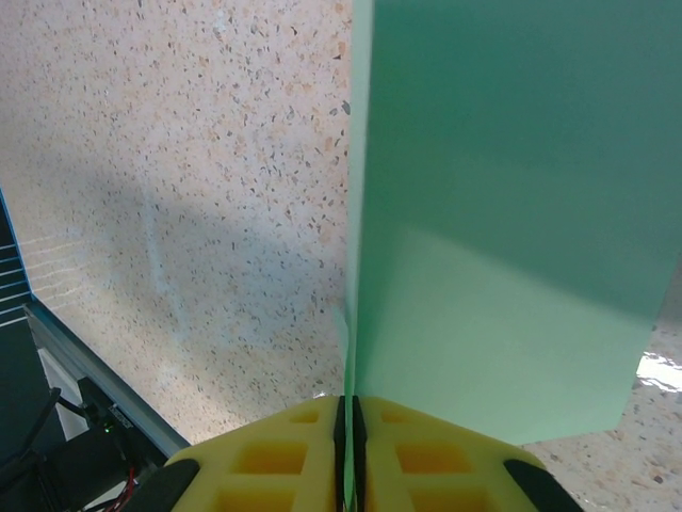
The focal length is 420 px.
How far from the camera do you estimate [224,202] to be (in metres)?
0.200

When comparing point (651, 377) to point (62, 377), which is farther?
point (62, 377)

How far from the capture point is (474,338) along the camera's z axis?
123mm

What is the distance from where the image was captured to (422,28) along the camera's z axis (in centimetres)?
11.0

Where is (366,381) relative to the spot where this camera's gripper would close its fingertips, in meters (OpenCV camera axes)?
(0.007, 0.009, 0.059)

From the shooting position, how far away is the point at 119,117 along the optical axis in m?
0.245

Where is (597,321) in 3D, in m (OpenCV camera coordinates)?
(0.064, 0.015, 0.104)

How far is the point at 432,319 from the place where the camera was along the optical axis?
13.0 centimetres

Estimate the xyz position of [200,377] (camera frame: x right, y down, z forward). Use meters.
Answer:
(-0.094, 0.077, 0.276)

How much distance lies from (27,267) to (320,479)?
61.0 centimetres

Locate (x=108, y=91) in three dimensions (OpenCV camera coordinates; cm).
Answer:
(-13.9, -10.0, 24.5)

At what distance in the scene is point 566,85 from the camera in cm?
9.3

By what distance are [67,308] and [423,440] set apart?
19.38 inches

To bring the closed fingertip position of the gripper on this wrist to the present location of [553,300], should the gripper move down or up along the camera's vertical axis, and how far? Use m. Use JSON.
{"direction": "up", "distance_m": 0.024}

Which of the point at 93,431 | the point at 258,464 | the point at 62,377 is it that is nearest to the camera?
the point at 258,464

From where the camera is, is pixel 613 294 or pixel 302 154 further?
pixel 302 154

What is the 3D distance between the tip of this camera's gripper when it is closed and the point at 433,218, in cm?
6.0

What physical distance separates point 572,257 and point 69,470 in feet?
1.477

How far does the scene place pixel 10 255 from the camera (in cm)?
57.2

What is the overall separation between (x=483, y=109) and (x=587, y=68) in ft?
0.078

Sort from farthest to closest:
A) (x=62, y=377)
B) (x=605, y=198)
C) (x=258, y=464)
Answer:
(x=62, y=377) → (x=605, y=198) → (x=258, y=464)

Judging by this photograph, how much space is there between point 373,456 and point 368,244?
3.21 inches

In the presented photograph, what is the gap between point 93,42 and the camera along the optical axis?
0.788 feet

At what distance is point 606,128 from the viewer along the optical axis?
0.298ft

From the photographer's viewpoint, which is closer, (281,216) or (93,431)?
(281,216)

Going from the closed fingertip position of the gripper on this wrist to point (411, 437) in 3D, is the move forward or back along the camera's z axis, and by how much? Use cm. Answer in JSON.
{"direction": "back", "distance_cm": 2.4}

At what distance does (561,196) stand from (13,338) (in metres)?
0.745
